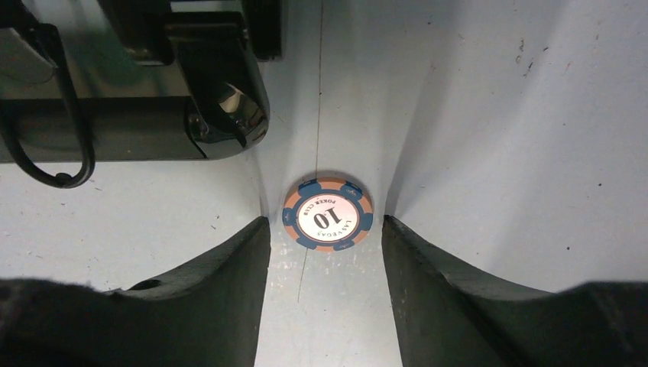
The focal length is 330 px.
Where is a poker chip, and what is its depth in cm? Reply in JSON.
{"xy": [327, 206], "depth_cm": 14.4}
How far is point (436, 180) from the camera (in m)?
0.14
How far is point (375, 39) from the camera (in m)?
0.11
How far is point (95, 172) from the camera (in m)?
0.14
